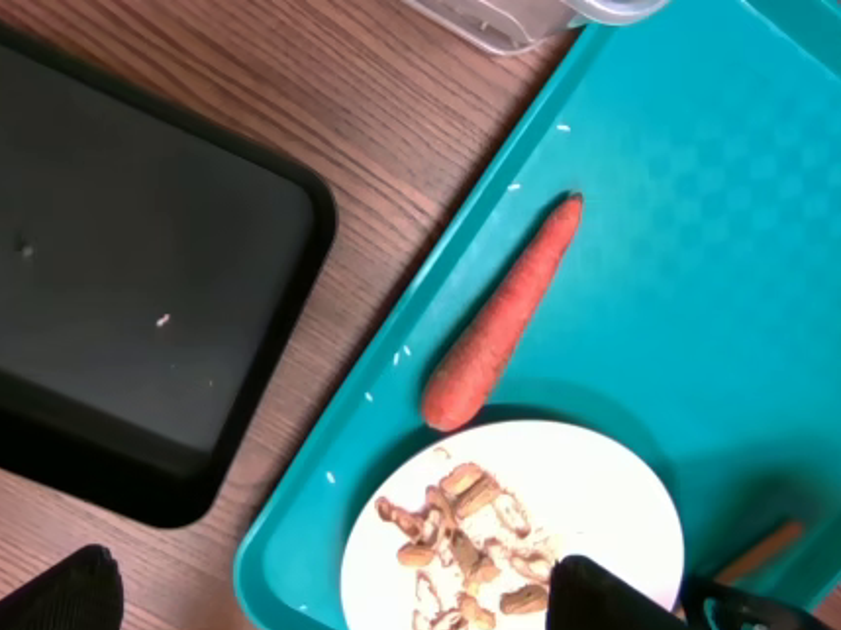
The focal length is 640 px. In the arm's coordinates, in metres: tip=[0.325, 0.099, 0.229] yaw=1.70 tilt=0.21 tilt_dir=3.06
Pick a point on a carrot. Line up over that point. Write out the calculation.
Carrot: at (463, 379)
Spot straight below the gripper: (315, 303)
Offset right in the image: about 0.070 m
Offset up in the image: about -0.032 m
Image right, in the arm's axes = (cos(yaw), sin(yaw)) = (cos(1.70), sin(1.70)) = (-0.129, 0.992)
Image up, in the arm's axes = (-sin(yaw), cos(yaw)) = (-0.992, -0.129)
Move = offset right * image right + offset up * image up = 0.070 * (-0.129, 0.992) + (-0.032) * (-0.992, -0.129) = (0.023, 0.074) m
Target = tip + move = (0.325, 0.099) + (0.023, 0.074) = (0.348, 0.173) m
Length of the move = sqrt(0.023^2 + 0.074^2) = 0.077 m
Lined up to begin with (within 0.02 m)? 0.077 >= 0.02, so no
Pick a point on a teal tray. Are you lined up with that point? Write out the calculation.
Teal tray: at (742, 340)
Spot straight below the gripper: (315, 303)
Offset right in the image: about 0.224 m
Offset up in the image: about -0.018 m
Image right, in the arm's axes = (cos(yaw), sin(yaw)) = (cos(1.70), sin(1.70)) = (-0.129, 0.992)
Image up, in the arm's axes = (-sin(yaw), cos(yaw)) = (-0.992, -0.129)
Move = offset right * image right + offset up * image up = 0.224 * (-0.129, 0.992) + (-0.018) * (-0.992, -0.129) = (-0.011, 0.225) m
Target = tip + move = (0.325, 0.099) + (-0.011, 0.225) = (0.314, 0.324) m
Length of the move = sqrt((-0.011)^2 + 0.225^2) = 0.225 m
Lined up (within 0.02 m)? 0.225 >= 0.02, so no
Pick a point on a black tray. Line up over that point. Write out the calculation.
Black tray: at (18, 267)
Spot straight below the gripper: (315, 303)
Offset right in the image: about -0.147 m
Offset up in the image: about 0.019 m
Image right, in the arm's axes = (cos(yaw), sin(yaw)) = (cos(1.70), sin(1.70)) = (-0.129, 0.992)
Image up, in the arm's axes = (-sin(yaw), cos(yaw)) = (-0.992, -0.129)
Move = offset right * image right + offset up * image up = -0.147 * (-0.129, 0.992) + 0.019 * (-0.992, -0.129) = (0.000, -0.148) m
Target = tip + move = (0.325, 0.099) + (0.000, -0.148) = (0.325, -0.049) m
Length of the move = sqrt(0.000^2 + (-0.148)^2) = 0.148 m
Lined up to begin with (within 0.02 m)? 0.148 >= 0.02, so no
